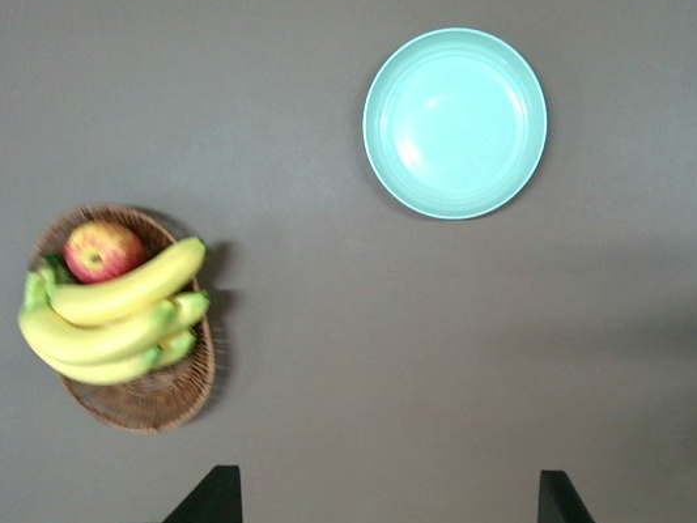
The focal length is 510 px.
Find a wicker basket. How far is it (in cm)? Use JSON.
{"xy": [144, 415], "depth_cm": 63.2}
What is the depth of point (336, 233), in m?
0.60
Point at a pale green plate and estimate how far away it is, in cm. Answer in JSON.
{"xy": [453, 124], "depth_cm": 56.4}
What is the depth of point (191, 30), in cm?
56.0
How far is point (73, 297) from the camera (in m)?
0.54
